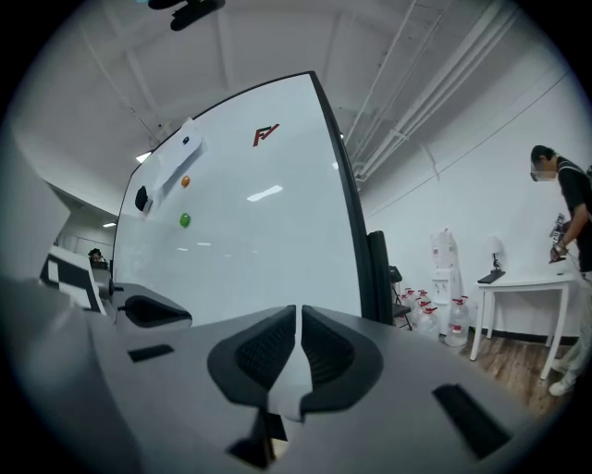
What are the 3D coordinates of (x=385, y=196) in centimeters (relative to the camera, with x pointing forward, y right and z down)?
(278.2, 196.7, -89.9)

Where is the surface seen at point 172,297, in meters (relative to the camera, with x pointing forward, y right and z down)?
(0.245, -0.290, 0.141)

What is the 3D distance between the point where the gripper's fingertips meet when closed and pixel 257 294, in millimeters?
115

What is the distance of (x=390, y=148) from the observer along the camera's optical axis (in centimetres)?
189.8

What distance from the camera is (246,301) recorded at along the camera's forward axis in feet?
0.667

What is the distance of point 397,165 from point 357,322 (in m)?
3.362

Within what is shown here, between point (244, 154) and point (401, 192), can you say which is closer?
point (244, 154)

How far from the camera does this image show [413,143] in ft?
5.953

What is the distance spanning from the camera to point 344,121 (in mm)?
2284

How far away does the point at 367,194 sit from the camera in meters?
3.418

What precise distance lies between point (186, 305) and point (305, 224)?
0.296m

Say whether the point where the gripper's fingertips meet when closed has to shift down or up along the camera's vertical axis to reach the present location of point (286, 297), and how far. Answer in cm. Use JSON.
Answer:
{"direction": "down", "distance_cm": 3.4}

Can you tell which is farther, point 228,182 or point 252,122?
point 252,122

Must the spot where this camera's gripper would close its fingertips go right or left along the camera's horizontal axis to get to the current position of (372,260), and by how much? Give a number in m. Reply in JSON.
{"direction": "right", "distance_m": 0.105}

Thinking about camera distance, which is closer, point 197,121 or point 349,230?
point 349,230

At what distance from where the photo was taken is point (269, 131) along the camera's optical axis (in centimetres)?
27.0

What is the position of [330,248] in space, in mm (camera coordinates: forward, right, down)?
(191, 46, 16)

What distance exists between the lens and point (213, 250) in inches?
9.37

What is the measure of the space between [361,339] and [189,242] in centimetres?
33.7

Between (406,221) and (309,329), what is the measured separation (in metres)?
2.973

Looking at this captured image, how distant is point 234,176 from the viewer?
0.864ft

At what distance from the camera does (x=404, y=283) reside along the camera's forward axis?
7.230 feet

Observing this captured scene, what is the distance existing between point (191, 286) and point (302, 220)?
258 millimetres

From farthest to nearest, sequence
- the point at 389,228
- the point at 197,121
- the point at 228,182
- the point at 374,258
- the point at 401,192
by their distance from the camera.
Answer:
the point at 389,228 → the point at 401,192 → the point at 197,121 → the point at 228,182 → the point at 374,258

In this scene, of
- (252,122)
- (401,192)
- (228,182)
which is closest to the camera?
(228,182)

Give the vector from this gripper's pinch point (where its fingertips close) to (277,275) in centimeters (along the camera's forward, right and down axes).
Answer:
(9.4, -2.2, 0.4)

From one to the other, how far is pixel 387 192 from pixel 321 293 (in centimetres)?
336.8
